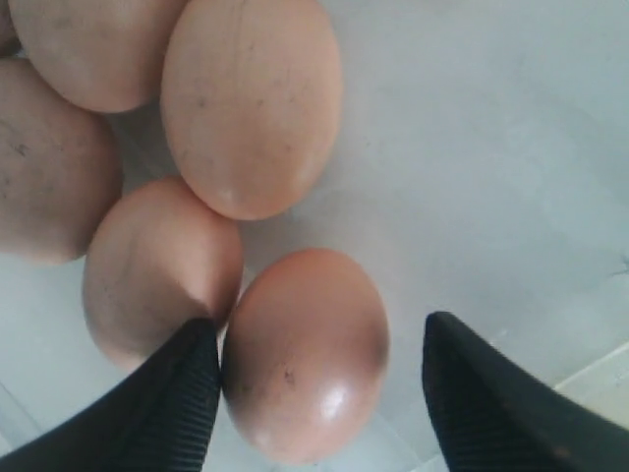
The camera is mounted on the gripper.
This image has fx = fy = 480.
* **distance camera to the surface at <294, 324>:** 10.8 cm
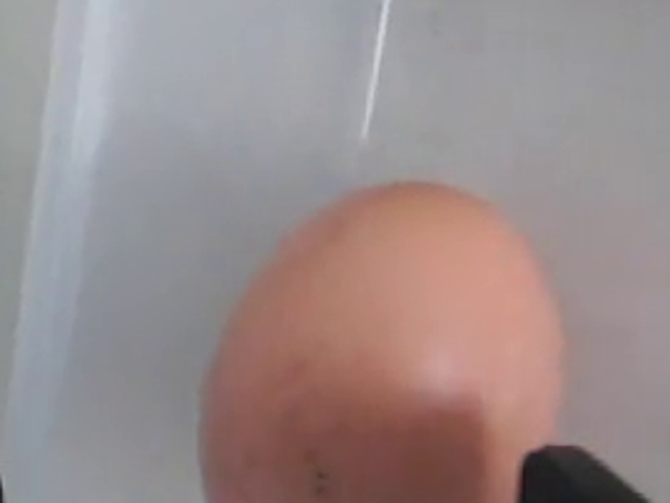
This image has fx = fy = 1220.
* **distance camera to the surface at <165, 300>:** 20.7 cm
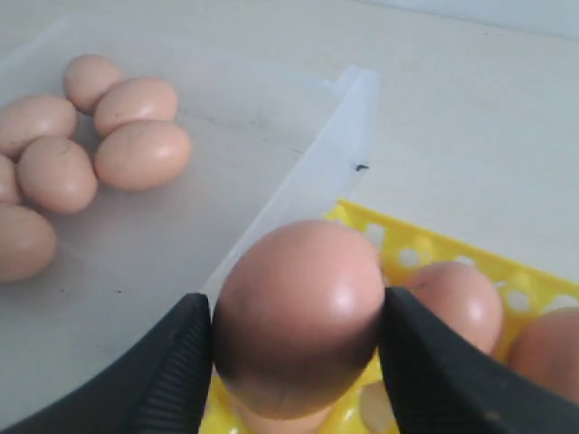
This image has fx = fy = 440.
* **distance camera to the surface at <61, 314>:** 24.8 cm
